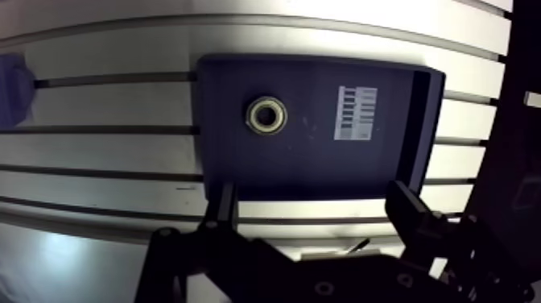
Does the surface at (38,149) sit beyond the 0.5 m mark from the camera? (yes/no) no
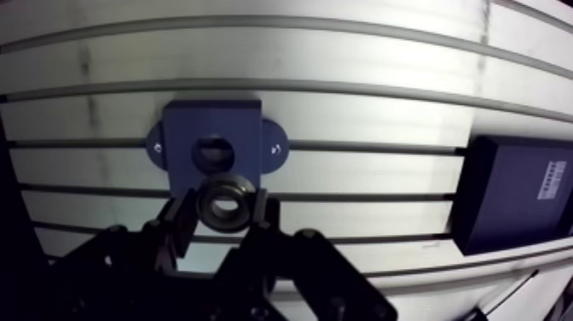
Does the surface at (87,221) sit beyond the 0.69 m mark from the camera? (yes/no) no
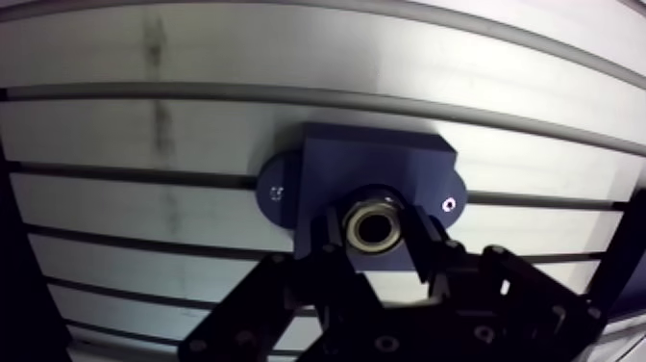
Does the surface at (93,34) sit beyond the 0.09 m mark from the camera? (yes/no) yes
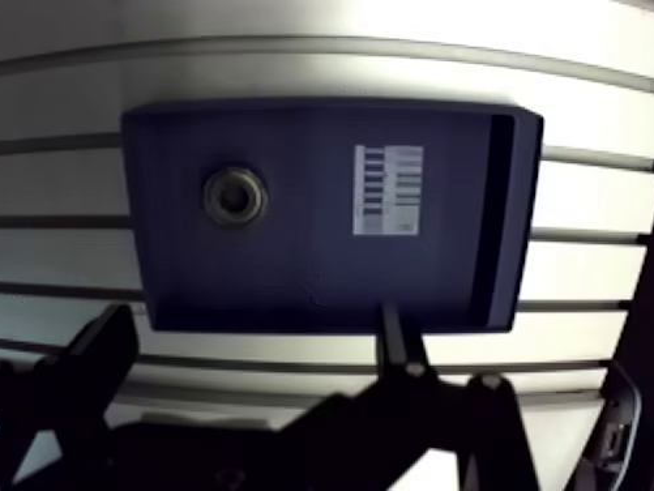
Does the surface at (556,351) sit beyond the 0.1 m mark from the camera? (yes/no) yes
